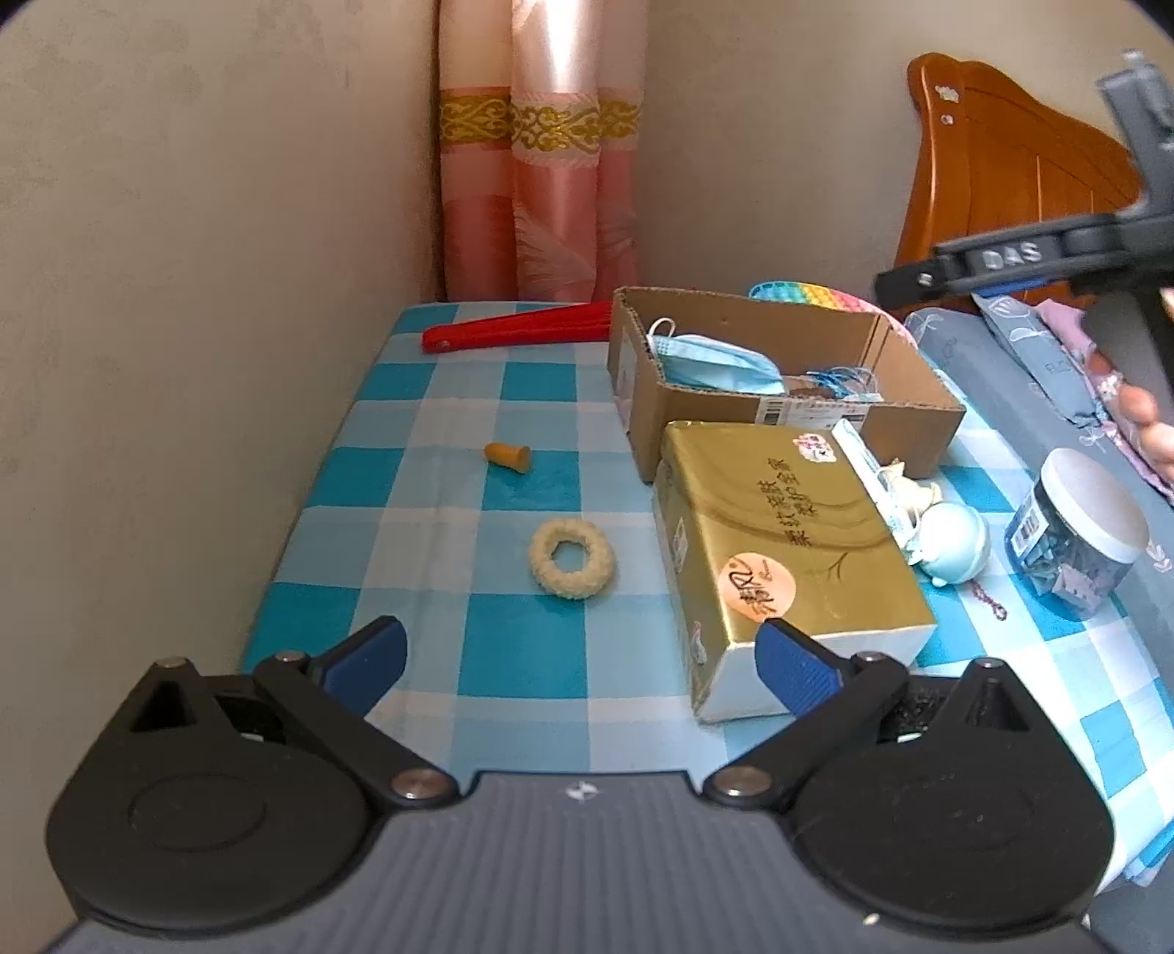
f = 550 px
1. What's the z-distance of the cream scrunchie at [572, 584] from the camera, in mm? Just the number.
247
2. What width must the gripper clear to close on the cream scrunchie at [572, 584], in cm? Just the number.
4.0
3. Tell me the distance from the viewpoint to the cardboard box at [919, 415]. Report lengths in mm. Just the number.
292
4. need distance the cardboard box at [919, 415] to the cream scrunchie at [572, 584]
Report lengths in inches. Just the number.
9.3
